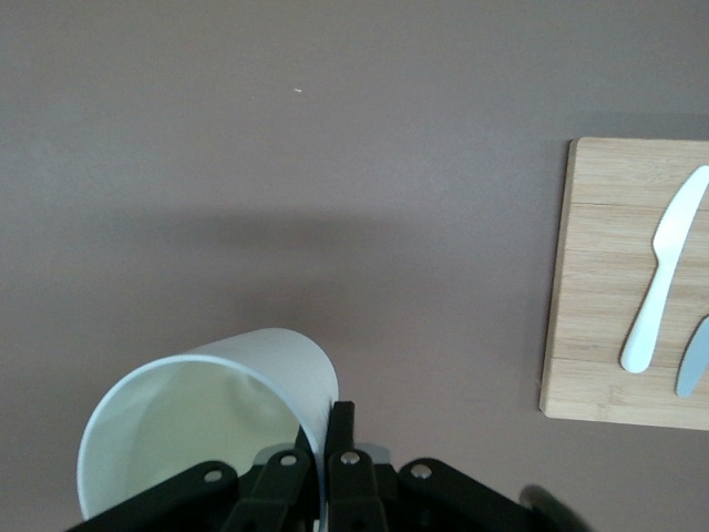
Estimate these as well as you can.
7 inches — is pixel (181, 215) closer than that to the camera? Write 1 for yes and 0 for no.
0
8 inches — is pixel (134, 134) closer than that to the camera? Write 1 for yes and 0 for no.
0
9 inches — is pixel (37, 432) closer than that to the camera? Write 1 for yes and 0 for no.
0
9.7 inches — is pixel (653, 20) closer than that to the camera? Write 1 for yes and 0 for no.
0
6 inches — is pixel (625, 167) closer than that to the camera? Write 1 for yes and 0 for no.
0
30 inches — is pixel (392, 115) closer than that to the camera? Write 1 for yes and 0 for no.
1
